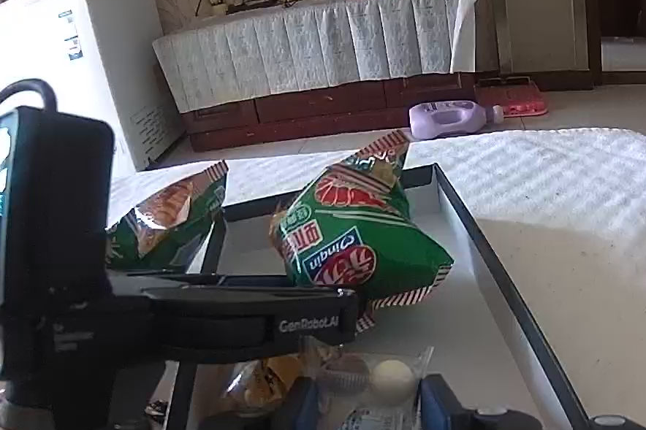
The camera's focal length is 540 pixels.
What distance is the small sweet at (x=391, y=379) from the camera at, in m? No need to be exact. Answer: Around 0.14 m.
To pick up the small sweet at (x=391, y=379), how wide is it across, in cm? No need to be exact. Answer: Looks like 1 cm.
